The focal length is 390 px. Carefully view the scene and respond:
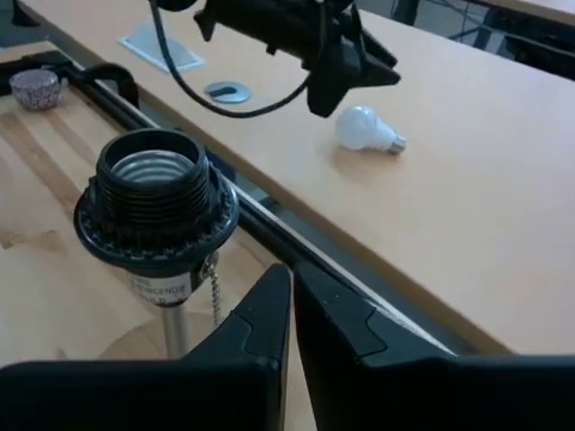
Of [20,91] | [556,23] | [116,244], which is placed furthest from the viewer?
[556,23]

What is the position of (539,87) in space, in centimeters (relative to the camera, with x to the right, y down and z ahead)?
(49.0, -24.9, 78.3)

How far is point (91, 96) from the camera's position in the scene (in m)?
0.563

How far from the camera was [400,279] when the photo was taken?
15.25 inches

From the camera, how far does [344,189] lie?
466 millimetres

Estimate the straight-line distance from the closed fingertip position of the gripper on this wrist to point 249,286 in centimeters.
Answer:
25.7

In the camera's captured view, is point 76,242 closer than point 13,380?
No

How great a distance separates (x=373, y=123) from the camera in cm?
51.0

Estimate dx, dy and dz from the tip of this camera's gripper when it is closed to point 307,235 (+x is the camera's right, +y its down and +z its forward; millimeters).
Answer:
(18, 5, 337)

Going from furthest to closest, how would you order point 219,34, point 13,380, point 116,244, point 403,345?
point 219,34, point 116,244, point 403,345, point 13,380

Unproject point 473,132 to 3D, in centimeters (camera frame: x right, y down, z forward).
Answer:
(28.4, -12.8, 61.2)

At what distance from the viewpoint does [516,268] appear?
410 millimetres

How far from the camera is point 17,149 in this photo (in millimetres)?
461

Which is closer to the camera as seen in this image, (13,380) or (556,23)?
(13,380)

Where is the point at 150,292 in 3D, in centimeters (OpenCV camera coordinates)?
(-5.1, 2.9, 14.2)

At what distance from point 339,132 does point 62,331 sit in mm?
392

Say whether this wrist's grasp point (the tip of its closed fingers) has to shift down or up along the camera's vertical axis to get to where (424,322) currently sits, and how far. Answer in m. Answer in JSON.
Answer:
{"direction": "down", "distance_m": 0.084}

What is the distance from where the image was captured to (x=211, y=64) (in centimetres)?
68.3

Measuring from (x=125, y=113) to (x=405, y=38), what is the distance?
2.239 ft

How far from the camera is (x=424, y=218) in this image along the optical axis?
44.9 centimetres

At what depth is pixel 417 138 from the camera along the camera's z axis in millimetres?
578

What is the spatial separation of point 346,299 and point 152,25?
861 millimetres

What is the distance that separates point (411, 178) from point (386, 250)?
0.454ft

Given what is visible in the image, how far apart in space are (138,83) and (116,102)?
79 millimetres

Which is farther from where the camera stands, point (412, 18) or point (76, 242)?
point (412, 18)

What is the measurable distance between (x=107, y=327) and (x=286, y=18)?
0.325 metres

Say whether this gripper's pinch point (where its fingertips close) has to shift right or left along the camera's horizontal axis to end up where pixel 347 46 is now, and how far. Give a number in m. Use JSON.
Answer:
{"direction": "right", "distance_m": 0.055}
